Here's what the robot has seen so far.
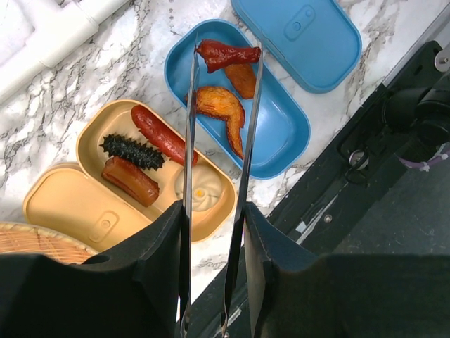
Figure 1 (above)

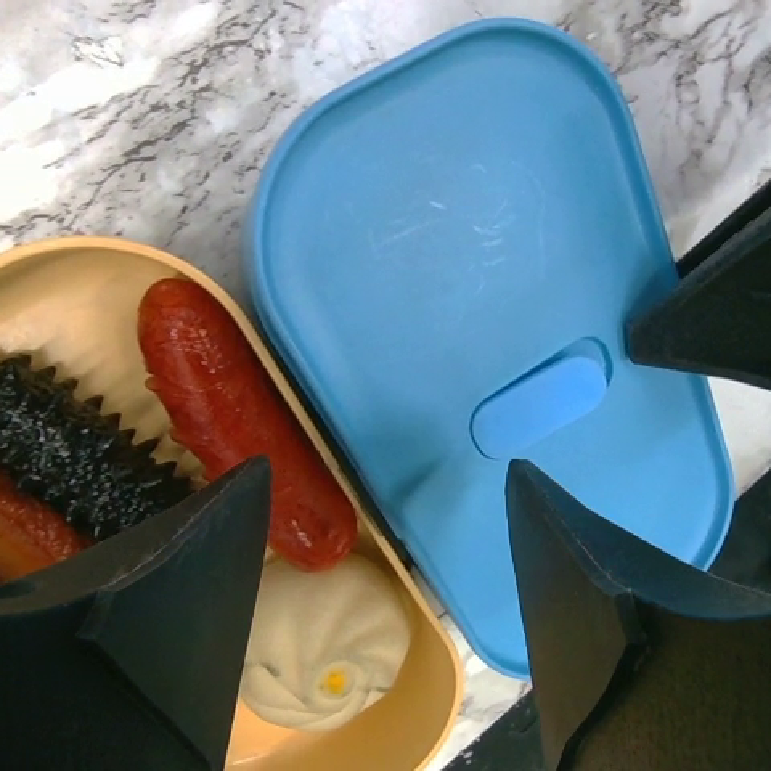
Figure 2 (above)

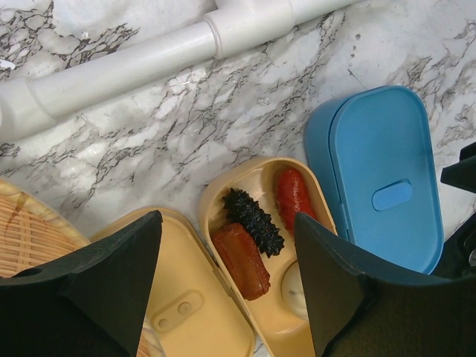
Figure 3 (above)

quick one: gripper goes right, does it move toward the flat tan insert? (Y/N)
N
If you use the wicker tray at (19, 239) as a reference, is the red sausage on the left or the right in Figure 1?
right
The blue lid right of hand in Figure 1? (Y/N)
Y
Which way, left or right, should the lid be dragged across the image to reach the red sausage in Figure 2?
left
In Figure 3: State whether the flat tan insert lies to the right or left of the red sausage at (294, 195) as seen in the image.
left
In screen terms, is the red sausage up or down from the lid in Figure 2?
down
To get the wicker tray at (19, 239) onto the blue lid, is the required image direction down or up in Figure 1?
up
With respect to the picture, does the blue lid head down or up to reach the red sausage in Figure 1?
down
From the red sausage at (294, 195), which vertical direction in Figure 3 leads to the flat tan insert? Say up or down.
down
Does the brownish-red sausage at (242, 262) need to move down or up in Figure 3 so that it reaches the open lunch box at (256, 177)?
up
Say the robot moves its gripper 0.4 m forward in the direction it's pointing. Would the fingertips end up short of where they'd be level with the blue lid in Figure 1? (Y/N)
N
